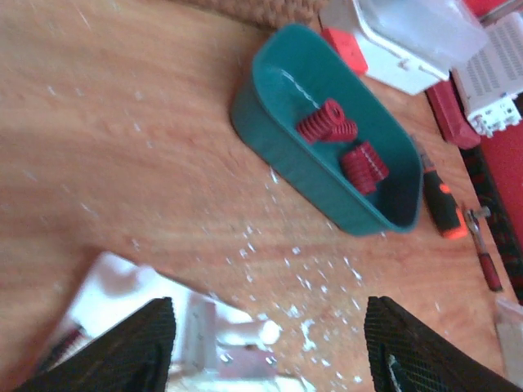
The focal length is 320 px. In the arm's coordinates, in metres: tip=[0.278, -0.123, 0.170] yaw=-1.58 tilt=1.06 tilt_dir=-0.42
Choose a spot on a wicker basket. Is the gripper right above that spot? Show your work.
Wicker basket: at (274, 14)
Where the gripper would land: (133, 340)
Error right in the image ≈ 0.086 m
Error up in the image ≈ 0.366 m
Image right, in the arm's axes = (cos(yaw), sin(yaw)) = (cos(-1.58), sin(-1.58)) = (-0.009, -1.000)
Image up, in the arm's axes = (-sin(yaw), cos(yaw)) = (1.000, -0.009)
Move = error right × image right + error up × image up = 0.086 × (-0.009, -1.000) + 0.366 × (1.000, -0.009) = (0.365, -0.089) m
Target = tip + move = (0.278, -0.123) + (0.365, -0.089) = (0.643, -0.212) m
Length of the move = √(0.365² + (-0.089)²) = 0.376 m
Lined up (within 0.02 m)? 0.376 ≥ 0.02, so no
